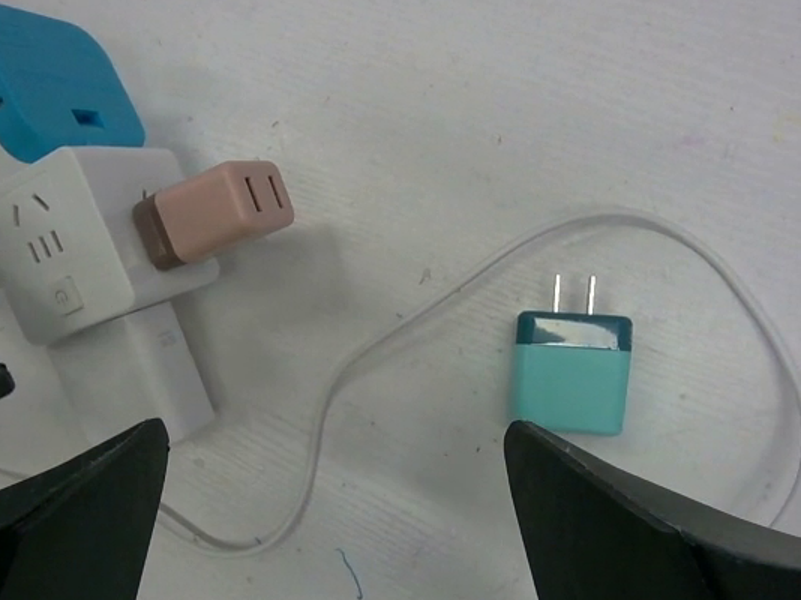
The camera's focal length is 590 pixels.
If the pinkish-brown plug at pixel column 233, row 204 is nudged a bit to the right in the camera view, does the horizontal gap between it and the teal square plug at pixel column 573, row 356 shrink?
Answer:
yes
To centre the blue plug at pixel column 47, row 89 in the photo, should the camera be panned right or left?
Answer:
left
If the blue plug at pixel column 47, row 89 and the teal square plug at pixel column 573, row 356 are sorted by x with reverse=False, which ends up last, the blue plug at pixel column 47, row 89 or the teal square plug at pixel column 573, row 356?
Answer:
the teal square plug
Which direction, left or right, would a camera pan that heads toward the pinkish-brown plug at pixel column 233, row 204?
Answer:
left
